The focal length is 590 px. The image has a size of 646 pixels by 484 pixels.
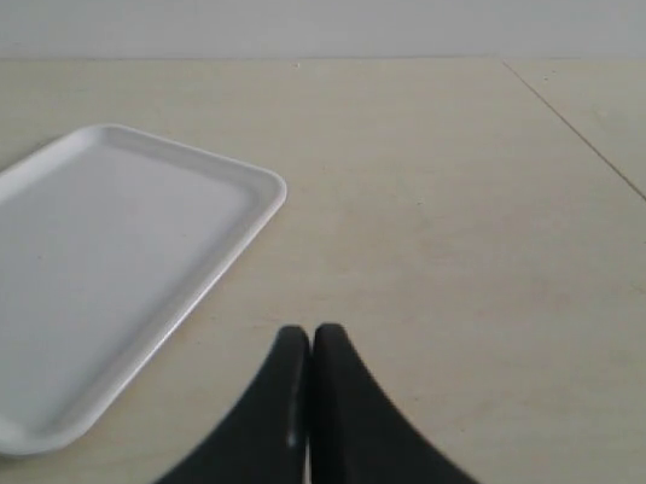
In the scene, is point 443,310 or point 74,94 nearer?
point 443,310

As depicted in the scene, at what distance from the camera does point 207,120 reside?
0.53 m

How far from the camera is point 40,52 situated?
0.60 metres

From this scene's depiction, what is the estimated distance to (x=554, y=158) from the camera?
0.52m

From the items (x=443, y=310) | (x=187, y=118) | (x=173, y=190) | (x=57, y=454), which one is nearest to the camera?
(x=57, y=454)

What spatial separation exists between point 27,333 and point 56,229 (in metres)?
0.09

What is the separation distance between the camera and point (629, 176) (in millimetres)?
499

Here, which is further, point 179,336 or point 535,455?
point 179,336

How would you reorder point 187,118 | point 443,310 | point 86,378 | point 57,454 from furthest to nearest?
1. point 187,118
2. point 443,310
3. point 86,378
4. point 57,454

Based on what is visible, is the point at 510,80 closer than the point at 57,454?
No

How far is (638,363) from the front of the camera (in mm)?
341

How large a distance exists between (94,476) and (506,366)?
213 millimetres

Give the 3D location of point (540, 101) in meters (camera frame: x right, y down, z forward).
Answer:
(0.222, -0.143, 0.606)

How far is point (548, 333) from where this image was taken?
1.162ft

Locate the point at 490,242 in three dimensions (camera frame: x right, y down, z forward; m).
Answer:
(0.117, 0.000, 0.418)

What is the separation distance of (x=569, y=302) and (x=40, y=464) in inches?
11.93

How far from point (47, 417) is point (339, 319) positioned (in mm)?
158

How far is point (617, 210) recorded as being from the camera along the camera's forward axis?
18.07 inches

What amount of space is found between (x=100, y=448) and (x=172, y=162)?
0.809 feet

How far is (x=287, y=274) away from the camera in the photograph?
1.238 ft

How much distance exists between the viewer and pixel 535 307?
0.37 meters

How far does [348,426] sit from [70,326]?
0.29 meters

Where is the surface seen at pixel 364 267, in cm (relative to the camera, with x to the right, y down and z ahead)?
(2.7, 1.6, 38.7)
